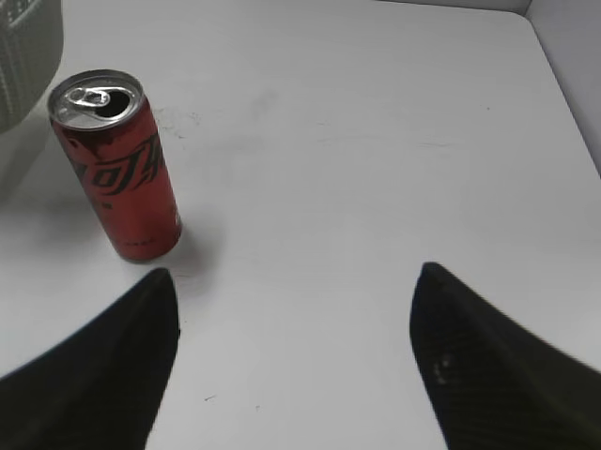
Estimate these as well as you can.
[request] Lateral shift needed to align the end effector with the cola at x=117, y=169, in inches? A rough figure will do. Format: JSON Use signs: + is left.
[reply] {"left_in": 4}
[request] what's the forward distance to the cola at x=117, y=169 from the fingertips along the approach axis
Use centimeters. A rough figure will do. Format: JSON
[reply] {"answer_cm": 17}
